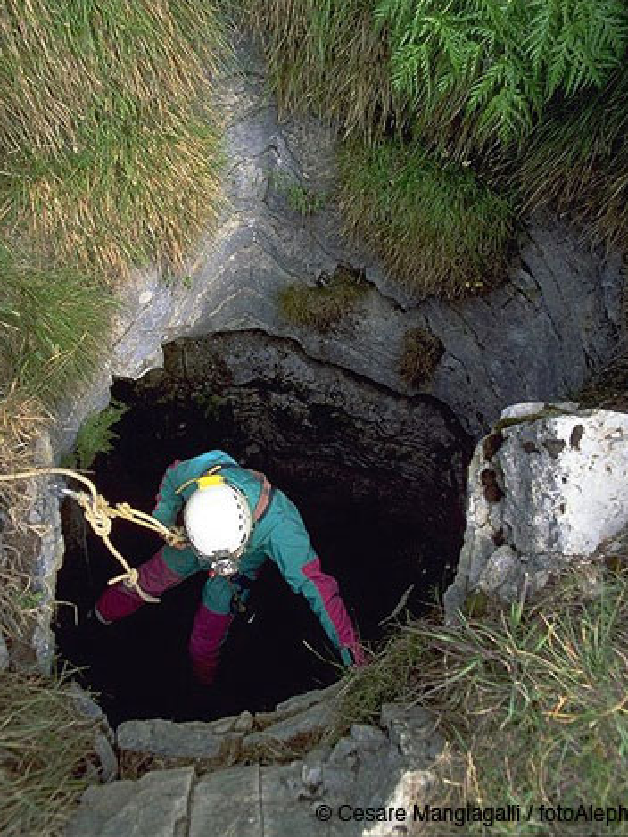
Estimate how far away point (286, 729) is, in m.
2.828
